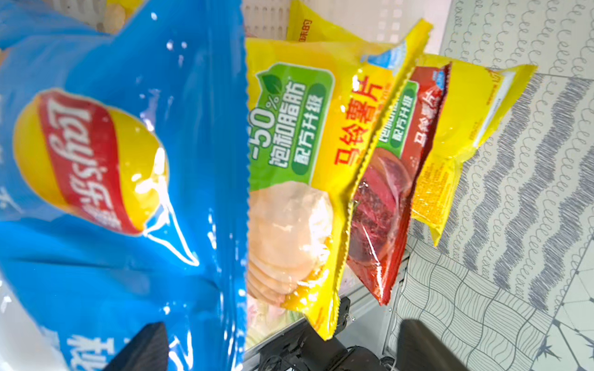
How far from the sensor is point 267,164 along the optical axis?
0.472 ft

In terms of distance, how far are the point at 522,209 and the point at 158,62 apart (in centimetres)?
64.7

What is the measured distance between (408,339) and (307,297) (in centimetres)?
8.2

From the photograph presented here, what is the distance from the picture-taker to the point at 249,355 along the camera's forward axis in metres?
0.478

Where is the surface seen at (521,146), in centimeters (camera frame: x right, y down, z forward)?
(37.4, -6.2, 53.9)

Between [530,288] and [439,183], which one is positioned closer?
[439,183]

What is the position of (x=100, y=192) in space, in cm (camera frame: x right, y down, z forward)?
(-4.8, 0.1, 7.5)

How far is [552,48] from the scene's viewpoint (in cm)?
48.2

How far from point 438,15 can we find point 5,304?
0.587 m

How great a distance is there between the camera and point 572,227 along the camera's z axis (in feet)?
1.678

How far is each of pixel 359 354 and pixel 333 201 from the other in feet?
1.352

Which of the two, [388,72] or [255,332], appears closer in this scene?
[388,72]

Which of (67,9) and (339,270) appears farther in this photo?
(67,9)

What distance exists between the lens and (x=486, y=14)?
1.770 ft

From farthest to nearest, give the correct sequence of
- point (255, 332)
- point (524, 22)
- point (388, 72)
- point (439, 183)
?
point (524, 22), point (255, 332), point (439, 183), point (388, 72)

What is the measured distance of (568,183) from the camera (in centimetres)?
50.3

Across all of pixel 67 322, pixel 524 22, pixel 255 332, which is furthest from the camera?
pixel 524 22

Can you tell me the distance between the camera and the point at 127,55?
0.205 ft

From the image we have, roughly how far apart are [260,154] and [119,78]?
83 millimetres

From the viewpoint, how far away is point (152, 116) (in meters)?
0.068

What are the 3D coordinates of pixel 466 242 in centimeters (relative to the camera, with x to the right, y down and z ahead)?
(33.2, 10.3, 64.1)

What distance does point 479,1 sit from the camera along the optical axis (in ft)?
1.782

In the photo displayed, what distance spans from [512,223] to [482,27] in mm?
327
